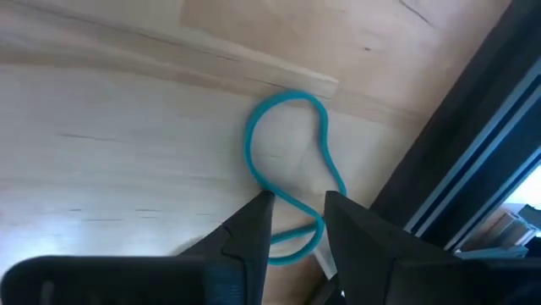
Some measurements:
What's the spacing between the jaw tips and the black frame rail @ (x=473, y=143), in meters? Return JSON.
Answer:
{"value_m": 0.07}
